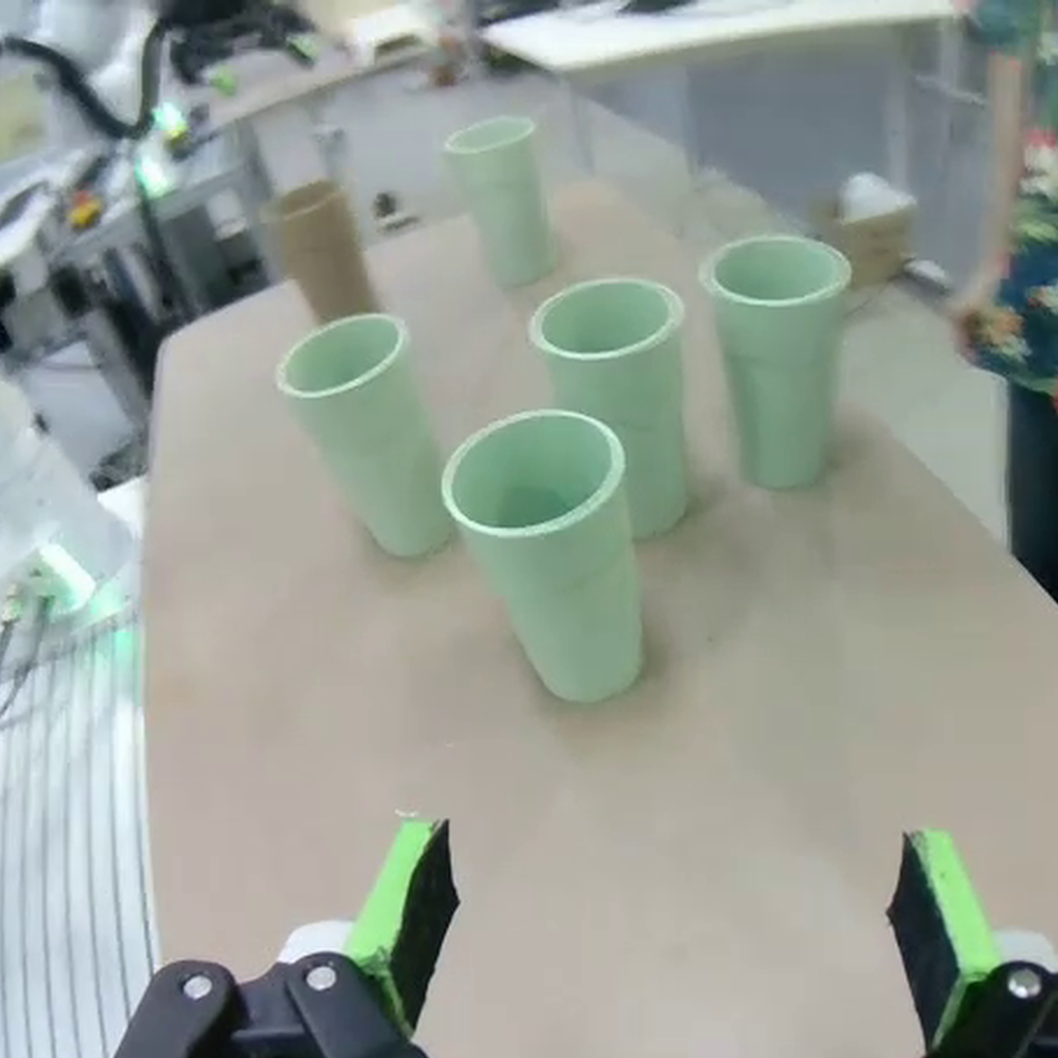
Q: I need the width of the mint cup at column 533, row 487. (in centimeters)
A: 7 centimeters
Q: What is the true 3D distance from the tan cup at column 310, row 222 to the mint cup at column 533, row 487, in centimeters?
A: 45 centimeters
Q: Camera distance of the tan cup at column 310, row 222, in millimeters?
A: 705 millimeters
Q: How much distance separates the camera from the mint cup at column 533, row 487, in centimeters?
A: 45 centimeters
